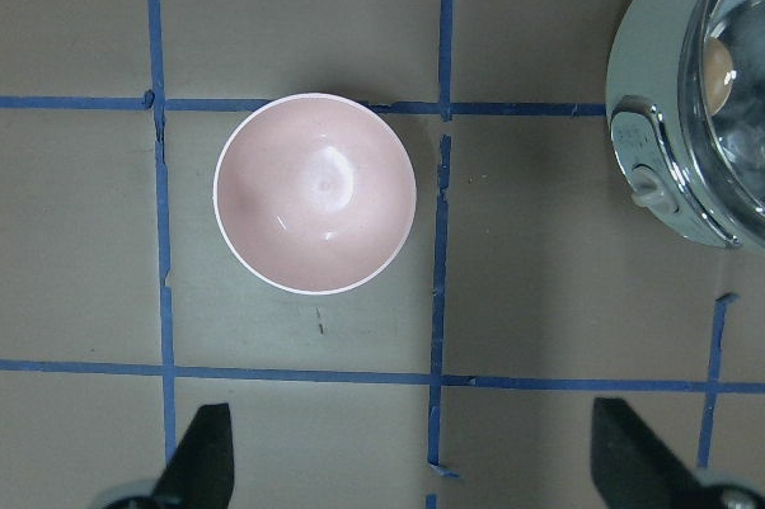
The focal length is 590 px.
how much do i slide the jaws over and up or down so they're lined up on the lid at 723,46 right by 0.239 m / up by 0.140 m
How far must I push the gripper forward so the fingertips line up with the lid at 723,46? 0.270 m
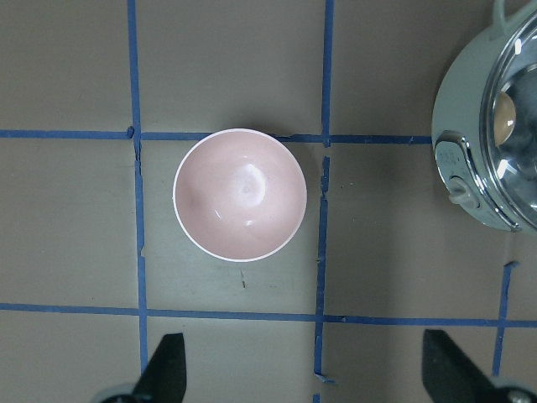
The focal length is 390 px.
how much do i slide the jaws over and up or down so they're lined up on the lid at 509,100 right by 0.235 m / up by 0.136 m
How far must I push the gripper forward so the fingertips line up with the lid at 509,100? 0.265 m
